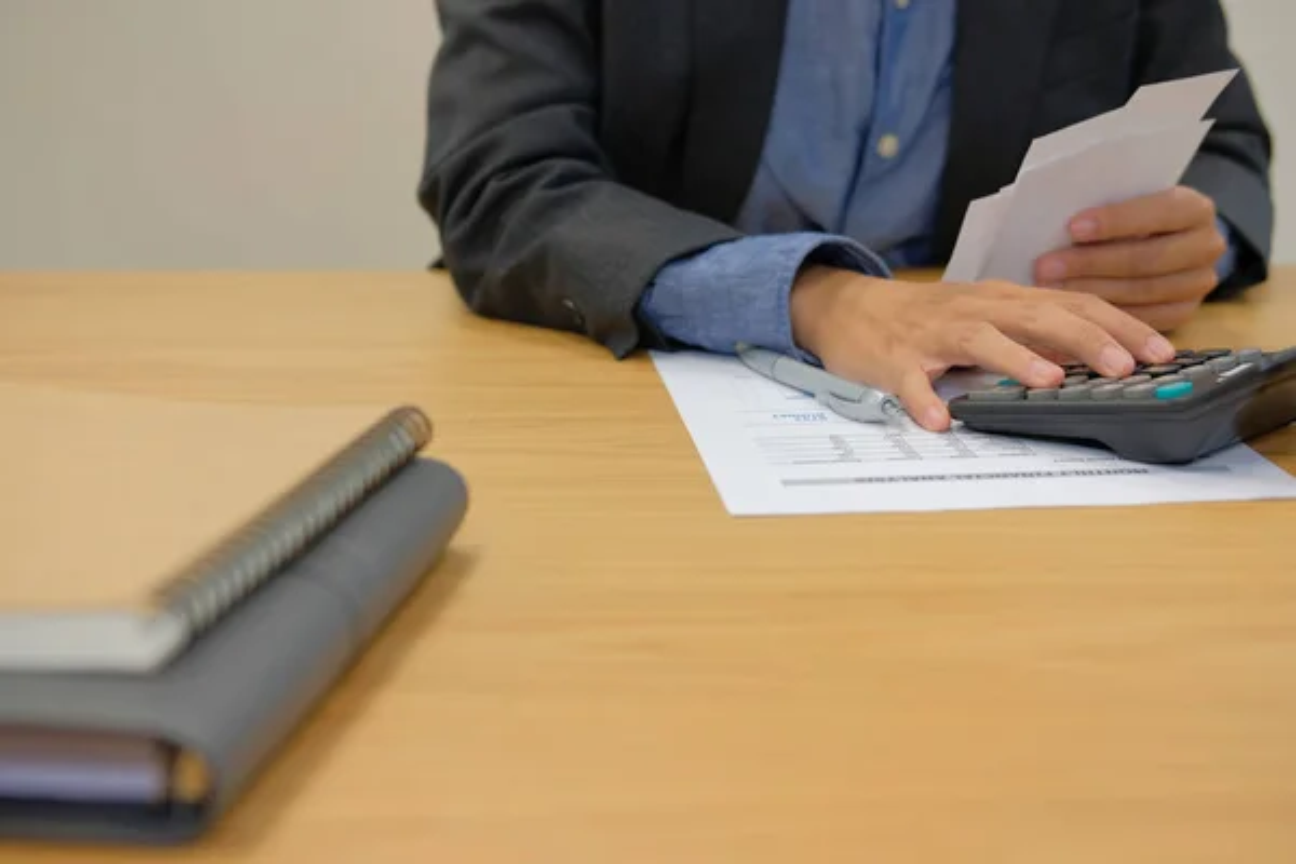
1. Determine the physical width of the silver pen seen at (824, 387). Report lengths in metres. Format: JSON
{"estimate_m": 0.014}
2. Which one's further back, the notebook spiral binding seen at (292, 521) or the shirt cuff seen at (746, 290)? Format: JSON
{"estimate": "shirt cuff"}
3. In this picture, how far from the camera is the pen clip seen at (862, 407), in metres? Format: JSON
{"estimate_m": 0.900}
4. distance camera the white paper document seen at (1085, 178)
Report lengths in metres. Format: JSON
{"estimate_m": 1.015}
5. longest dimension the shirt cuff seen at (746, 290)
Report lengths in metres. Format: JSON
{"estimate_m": 0.117}
